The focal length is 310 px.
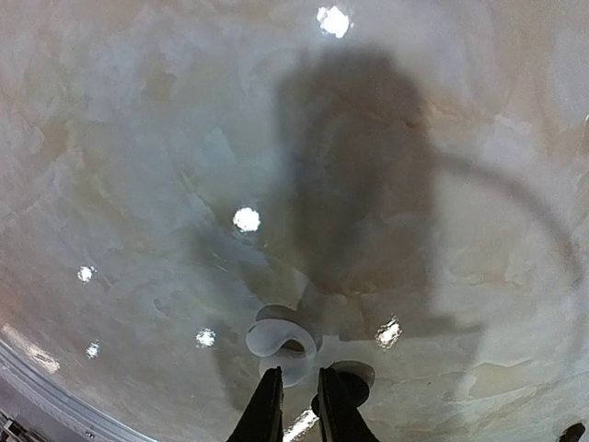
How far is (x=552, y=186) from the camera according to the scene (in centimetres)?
7.3

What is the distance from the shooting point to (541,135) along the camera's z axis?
67 mm

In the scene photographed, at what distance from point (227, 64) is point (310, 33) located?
0.02m

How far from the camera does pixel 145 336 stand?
0.407 ft

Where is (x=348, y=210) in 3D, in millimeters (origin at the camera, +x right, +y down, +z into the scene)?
(14, -3, 86)

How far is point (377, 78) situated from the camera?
2.75 inches

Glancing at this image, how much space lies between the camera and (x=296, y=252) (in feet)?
0.31

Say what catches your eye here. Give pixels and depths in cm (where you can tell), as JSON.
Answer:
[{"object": "white earbud", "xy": [281, 340], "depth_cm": 10.8}, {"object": "black earbud", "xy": [352, 388]}]

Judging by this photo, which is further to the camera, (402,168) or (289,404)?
(289,404)

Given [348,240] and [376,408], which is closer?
[348,240]

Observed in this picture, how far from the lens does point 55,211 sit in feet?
0.34

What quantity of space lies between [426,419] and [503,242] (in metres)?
0.10

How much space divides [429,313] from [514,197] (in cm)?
4.7

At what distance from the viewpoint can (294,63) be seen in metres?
0.07

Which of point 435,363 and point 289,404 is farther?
point 289,404

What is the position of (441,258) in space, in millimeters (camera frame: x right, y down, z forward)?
(44, 12, 88)

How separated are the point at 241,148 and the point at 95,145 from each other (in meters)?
0.05

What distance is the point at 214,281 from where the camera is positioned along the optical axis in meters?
0.10
